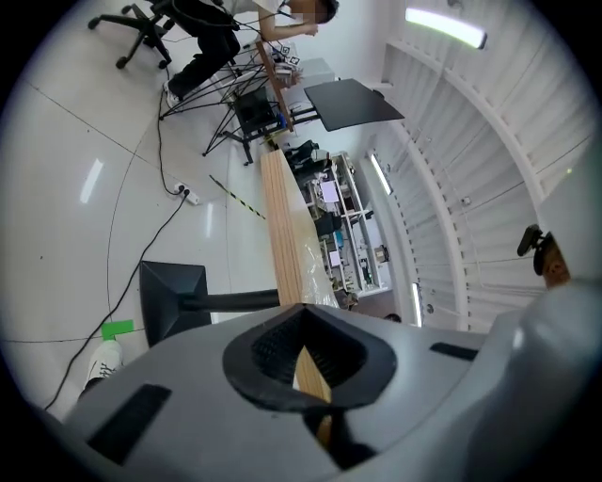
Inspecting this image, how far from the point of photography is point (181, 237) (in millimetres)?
669

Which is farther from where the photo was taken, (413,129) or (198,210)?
(413,129)

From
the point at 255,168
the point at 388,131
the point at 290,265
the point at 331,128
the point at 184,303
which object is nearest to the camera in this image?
the point at 290,265

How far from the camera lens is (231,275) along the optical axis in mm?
1047

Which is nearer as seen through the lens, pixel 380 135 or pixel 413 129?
pixel 413 129

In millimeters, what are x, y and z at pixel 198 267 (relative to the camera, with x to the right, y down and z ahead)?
(-616, 187, 722)

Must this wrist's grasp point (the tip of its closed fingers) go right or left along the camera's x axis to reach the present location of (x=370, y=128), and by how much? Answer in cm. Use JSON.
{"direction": "right", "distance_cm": 166.1}

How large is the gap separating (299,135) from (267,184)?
3485 mm

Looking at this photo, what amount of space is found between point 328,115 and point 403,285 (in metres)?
4.126

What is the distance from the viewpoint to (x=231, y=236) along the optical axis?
1158 mm

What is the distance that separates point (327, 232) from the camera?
250.9cm

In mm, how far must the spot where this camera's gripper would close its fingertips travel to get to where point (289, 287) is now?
73

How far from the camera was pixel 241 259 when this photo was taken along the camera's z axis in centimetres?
121.6

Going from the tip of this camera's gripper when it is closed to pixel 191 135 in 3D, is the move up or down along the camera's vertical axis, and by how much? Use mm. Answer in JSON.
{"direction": "up", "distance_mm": 814}

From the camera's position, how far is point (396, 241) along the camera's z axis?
3.496 m

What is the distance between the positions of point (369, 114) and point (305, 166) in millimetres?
1648

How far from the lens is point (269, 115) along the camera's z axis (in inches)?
63.95

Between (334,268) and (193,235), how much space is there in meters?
2.783

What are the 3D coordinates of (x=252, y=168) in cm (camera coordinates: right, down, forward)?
(-67.4, -92.5, 176.4)

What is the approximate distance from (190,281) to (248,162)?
159.1cm

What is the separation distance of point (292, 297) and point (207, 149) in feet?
4.638

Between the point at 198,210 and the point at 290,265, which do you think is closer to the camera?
the point at 290,265

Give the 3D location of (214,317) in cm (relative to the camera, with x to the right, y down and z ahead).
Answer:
(-57.6, 53.8, 77.6)

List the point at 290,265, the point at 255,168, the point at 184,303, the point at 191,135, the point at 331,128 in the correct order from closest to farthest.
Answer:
1. the point at 290,265
2. the point at 184,303
3. the point at 191,135
4. the point at 331,128
5. the point at 255,168

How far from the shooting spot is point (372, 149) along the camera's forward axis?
3595 mm

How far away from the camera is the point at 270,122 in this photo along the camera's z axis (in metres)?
1.535

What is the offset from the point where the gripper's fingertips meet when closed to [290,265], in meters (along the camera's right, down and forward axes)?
(-0.024, -0.014, 0.076)
